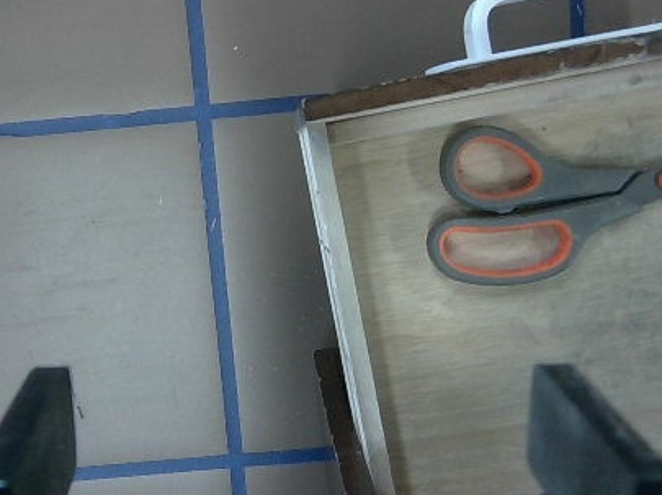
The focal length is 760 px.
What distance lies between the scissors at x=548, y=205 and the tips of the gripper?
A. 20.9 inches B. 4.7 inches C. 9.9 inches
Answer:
C
